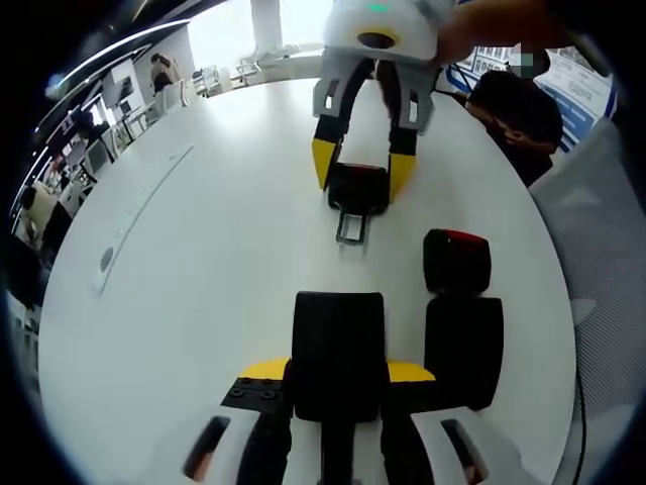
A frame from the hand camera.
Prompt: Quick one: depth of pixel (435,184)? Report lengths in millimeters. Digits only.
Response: 207

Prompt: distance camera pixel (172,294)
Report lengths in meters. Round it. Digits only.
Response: 0.15

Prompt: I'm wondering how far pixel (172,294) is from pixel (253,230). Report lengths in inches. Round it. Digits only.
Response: 4

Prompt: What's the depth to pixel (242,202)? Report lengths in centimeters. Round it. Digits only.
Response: 20

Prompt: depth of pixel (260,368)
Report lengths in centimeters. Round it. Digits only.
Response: 9

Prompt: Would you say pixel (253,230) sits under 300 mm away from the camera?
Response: yes

